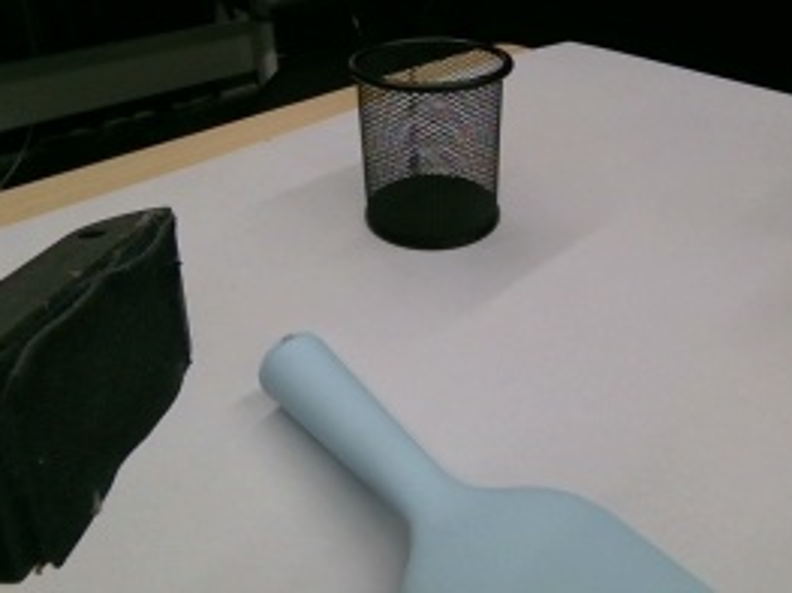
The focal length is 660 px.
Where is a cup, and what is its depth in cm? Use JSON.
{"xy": [435, 142], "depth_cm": 34.5}
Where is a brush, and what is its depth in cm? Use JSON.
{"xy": [456, 504], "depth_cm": 19.4}
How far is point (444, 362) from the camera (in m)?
0.299
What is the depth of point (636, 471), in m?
0.249
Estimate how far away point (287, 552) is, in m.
0.219
